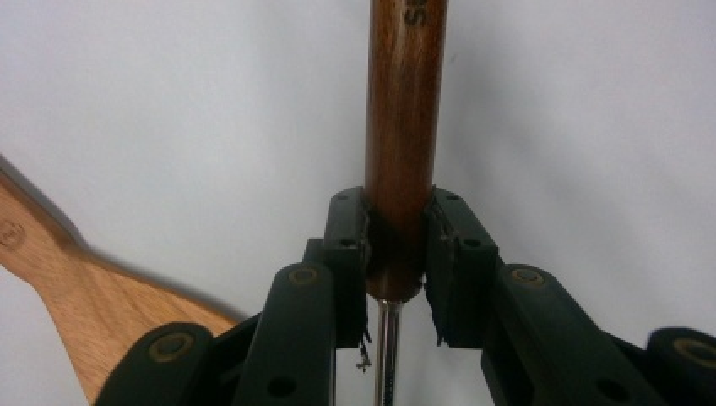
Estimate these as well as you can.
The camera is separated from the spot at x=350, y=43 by 6.1 in.
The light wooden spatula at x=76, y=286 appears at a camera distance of 5.7 in.
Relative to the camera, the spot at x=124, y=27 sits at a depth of 6.0 in.
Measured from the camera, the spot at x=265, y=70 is 6.0 in away.
